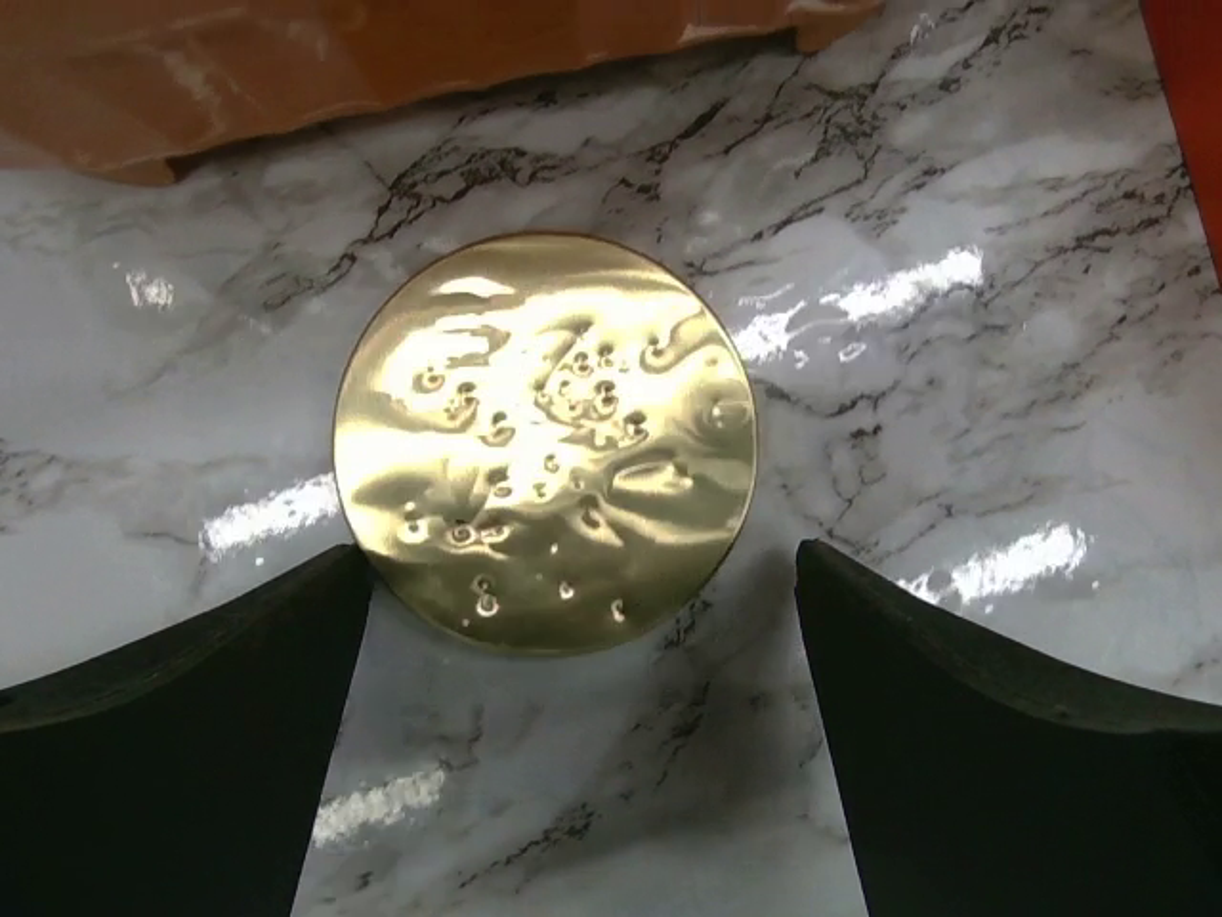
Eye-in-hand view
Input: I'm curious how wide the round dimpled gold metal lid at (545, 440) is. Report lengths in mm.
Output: about 83 mm
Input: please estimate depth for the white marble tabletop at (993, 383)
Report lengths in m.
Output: about 0.159 m
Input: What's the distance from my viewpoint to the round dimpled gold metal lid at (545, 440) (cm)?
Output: about 14.4 cm
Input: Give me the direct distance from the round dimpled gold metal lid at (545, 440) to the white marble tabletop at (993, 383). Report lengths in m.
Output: about 0.096 m
